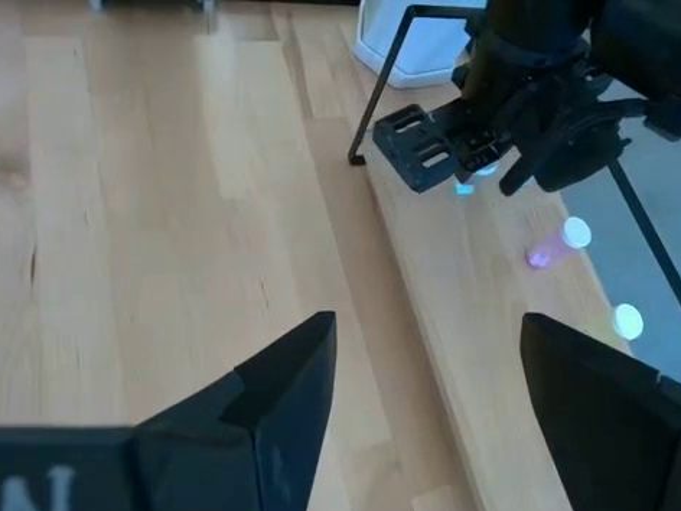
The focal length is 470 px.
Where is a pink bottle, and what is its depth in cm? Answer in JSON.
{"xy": [564, 243], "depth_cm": 39.1}
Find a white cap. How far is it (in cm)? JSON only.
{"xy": [625, 316], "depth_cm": 36.8}
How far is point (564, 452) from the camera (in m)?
0.086
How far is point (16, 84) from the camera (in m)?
0.405
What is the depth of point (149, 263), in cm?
37.9
